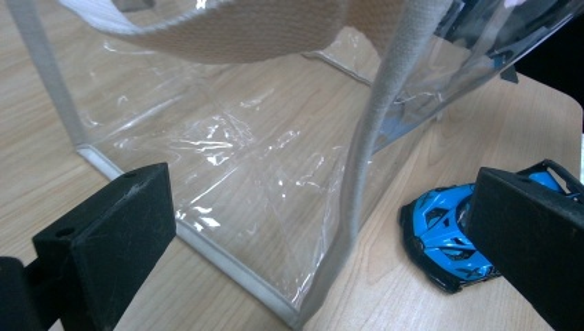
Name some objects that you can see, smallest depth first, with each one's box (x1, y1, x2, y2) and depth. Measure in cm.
- blue toy car: [399, 163, 570, 294], 20.5 cm
- clear plastic bag: [37, 0, 584, 327], 24.3 cm

